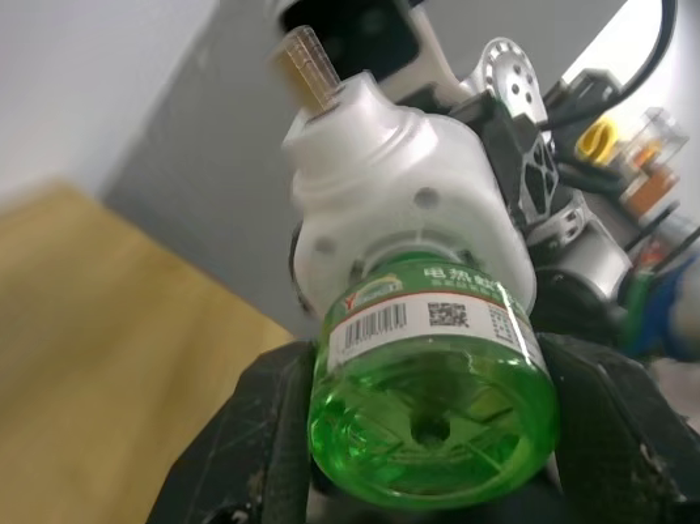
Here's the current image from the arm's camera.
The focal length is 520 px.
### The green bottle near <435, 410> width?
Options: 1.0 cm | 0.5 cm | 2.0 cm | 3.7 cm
3.7 cm

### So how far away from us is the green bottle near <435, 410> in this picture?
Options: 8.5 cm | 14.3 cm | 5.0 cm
8.5 cm

